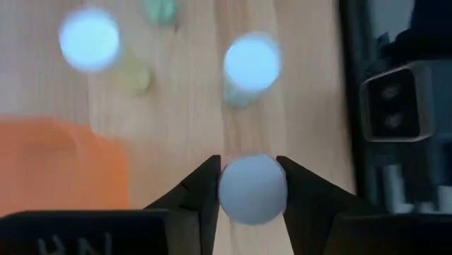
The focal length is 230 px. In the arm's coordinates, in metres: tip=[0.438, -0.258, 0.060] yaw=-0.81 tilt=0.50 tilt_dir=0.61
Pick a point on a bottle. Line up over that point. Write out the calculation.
Bottle: pixel (253, 189)
Spot straight below the gripper: (249, 170)
Offset right in the picture ≈ -0.002 m
Offset up in the picture ≈ -0.006 m
Picture right, in the arm's axes = (cos(yaw), sin(yaw)) = (cos(-0.81), sin(-0.81)) = (0.689, -0.724)
Picture up, in the arm's axes = (-sin(yaw), cos(yaw)) = (0.724, 0.689)
Move = offset right × picture right + offset up × picture up = -0.002 × (0.689, -0.724) + (-0.006) × (0.724, 0.689) = (-0.006, -0.003) m
Goal = tip + move = (0.438, -0.258) + (-0.006, -0.003) = (0.432, -0.261) m
Length of the move = √((-0.006)² + (-0.003)²) = 0.007 m
Lined up to begin with (within 0.02 m)? 0.007 < 0.02, so yes
